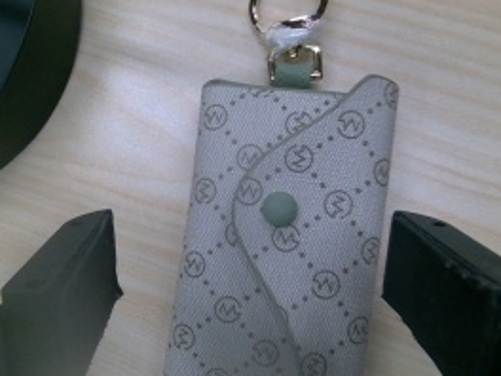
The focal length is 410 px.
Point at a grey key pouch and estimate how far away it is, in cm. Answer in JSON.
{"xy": [285, 259], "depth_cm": 12.3}
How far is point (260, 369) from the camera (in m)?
0.131
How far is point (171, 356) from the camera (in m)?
0.139
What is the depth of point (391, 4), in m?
0.146
